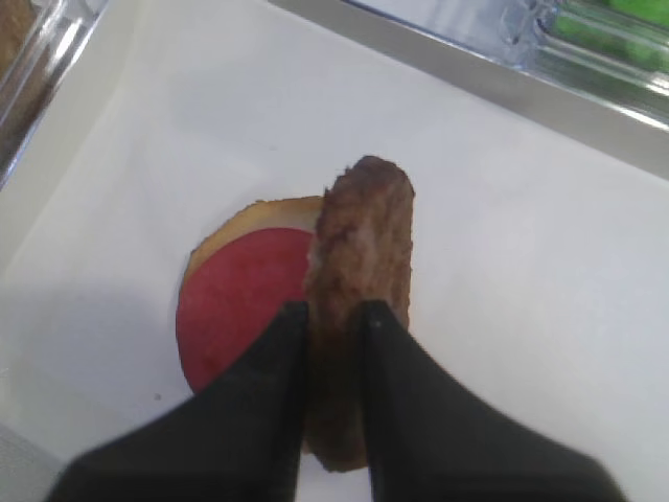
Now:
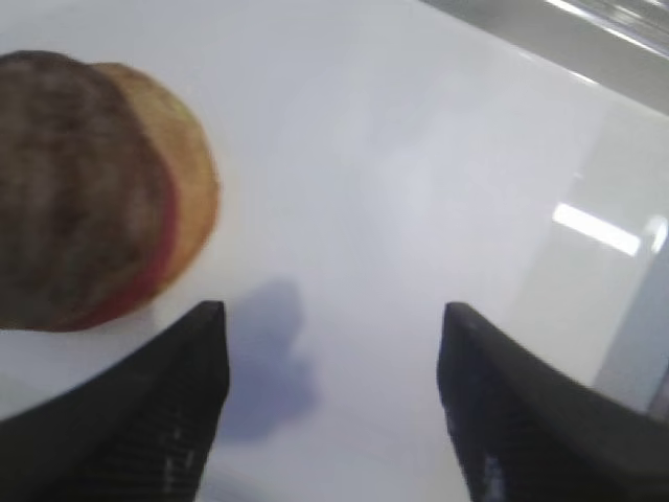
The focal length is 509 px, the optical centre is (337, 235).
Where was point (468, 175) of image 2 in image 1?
[651, 301]
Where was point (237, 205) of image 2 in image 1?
[425, 316]
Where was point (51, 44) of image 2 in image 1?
[280, 174]
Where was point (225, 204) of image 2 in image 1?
[414, 315]
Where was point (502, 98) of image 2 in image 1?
out of view
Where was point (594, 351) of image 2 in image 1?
out of view
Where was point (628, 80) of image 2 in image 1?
out of view
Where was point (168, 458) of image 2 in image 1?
on the gripper
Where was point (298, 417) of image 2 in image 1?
out of view
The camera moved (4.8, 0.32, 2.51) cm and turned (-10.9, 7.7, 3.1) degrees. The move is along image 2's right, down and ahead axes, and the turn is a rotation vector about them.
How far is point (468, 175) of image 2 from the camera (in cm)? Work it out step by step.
In image 1: (651, 301)
Lens distortion: small
Without the rotation = (651, 301) rotated by (10.9, -7.7, -3.1) degrees = (563, 188)
Parallax in x = 563 - 468 = 95 px
Pixels from centre = 563 - 337 = 226 px
Depth = (focal length · move right - pixels from centre · move ahead) / parallax = (509 · 4.8 - 226 · 2.51) / 95 = (2443.2 - 567.26) / 95 = 1875.94 / 95 = 19.7 cm
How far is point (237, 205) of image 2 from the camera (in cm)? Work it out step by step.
In image 1: (425, 316)
Lens distortion: small
Without the rotation = (425, 316) rotated by (10.9, -7.7, -3.1) degrees = (357, 215)
Parallax in x = 357 - 237 = 120 px
Pixels from centre = 357 - 337 = 20 px
Depth = (focal length · move right - pixels from centre · move ahead) / parallax = (509 · 4.8 - 20 · 2.51) / 120 = (2443.2 - 50.2) / 120 = 2393 / 120 = 19.9 cm
